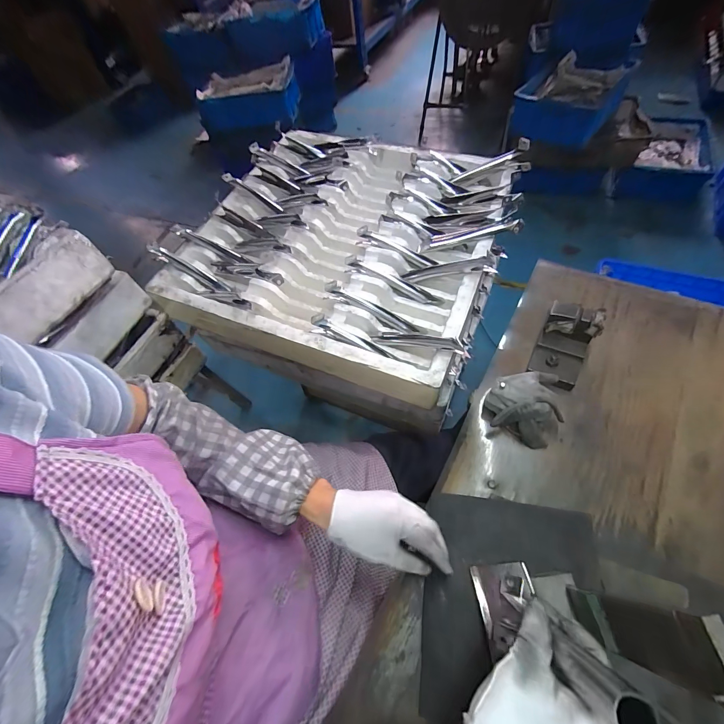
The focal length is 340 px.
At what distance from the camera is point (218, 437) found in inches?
14.97

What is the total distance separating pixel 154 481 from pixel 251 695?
0.775ft

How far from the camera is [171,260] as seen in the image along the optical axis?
2.044ft

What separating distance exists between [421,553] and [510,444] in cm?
19.5

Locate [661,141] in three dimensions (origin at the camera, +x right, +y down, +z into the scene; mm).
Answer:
(1665, -1227, 1879)

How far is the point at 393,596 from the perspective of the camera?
1.300ft

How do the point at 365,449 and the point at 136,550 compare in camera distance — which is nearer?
the point at 136,550

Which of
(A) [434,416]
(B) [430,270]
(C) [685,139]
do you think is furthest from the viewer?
(C) [685,139]

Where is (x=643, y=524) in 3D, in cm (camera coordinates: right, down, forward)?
(32.3, 18.6, 38.7)

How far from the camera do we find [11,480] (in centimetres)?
19.1

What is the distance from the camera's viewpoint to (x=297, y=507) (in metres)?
0.364

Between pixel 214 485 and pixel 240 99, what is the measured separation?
229.3 centimetres

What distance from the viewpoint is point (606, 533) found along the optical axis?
38.4cm

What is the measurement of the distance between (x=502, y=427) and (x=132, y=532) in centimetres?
42.4

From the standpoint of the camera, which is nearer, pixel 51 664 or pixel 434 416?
pixel 51 664

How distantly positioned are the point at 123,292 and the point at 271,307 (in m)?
0.344

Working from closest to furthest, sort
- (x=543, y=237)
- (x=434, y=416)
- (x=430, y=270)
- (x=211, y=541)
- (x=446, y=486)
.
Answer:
(x=211, y=541), (x=446, y=486), (x=430, y=270), (x=434, y=416), (x=543, y=237)

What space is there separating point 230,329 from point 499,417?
1.502ft

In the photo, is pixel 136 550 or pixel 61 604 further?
pixel 136 550

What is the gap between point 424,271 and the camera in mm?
585

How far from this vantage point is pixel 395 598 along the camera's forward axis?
0.393 meters

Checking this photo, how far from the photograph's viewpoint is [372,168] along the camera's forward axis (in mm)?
784

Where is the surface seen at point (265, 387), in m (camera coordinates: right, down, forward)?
(-0.415, 0.108, 1.459)
